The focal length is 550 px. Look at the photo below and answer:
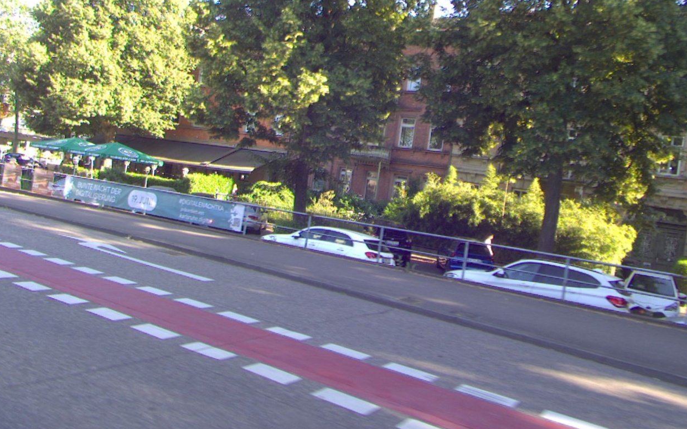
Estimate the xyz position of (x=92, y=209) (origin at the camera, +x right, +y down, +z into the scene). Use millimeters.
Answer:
(-7826, -149, 17170)

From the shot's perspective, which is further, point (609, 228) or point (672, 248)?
point (672, 248)

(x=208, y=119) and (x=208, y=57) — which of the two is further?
(x=208, y=57)

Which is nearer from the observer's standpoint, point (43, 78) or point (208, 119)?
point (208, 119)

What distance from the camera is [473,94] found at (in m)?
18.5

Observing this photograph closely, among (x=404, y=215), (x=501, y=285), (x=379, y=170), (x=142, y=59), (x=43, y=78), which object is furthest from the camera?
(x=142, y=59)

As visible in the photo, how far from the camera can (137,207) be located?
16575 mm

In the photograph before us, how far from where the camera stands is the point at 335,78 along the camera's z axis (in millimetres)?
19037

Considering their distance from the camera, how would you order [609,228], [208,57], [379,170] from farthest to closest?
[379,170] > [609,228] > [208,57]

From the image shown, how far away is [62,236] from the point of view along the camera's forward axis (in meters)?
11.4

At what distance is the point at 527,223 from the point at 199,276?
19.4 metres

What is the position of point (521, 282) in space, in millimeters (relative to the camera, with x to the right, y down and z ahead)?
(4122, 1502, 12675)

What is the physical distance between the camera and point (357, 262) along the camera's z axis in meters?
12.4

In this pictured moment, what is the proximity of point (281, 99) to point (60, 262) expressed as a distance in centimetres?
1075

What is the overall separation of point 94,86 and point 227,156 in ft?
33.1

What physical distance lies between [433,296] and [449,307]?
2.45ft

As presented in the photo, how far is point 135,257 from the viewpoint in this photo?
399 inches

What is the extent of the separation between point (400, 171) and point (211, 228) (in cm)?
2197

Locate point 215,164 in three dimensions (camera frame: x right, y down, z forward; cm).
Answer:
(-931, -352, 3987)

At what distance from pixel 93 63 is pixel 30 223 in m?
27.1

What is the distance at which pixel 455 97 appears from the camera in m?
18.7

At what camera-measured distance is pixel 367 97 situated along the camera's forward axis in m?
21.1

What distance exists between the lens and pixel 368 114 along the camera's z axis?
1949 cm
